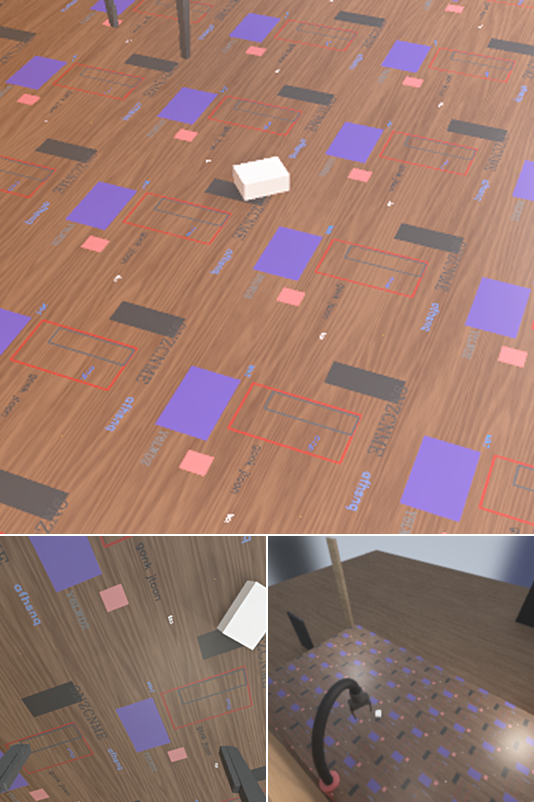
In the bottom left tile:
left or right from the fingertips to the block:
right
fingertip plane to the block (millimeters):
109
Wrist image vertical direction from the gripper's centerline for the block:
up
